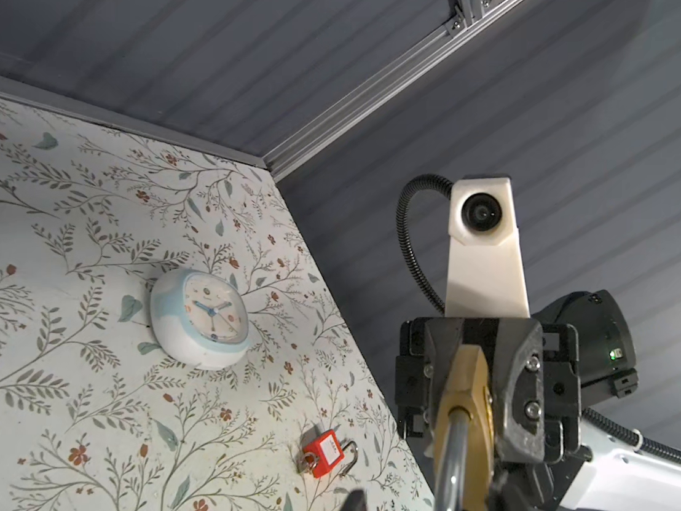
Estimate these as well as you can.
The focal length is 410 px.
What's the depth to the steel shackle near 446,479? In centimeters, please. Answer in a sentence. The steel shackle near 446,479 sits 9.6 cm from the camera.
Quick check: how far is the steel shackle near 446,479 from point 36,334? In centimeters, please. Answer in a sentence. The segment joining the steel shackle near 446,479 and point 36,334 has a length of 36.7 cm.
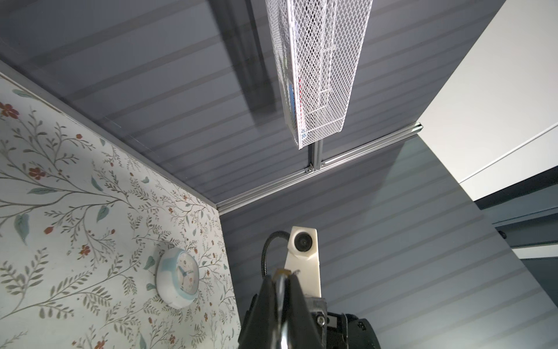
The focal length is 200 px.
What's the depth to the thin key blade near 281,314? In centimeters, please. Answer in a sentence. The thin key blade near 281,314 sits 7.7 cm from the camera.
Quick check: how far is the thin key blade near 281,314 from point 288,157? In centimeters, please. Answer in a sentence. The segment joining the thin key blade near 281,314 and point 288,157 has a length of 66.6 cm.
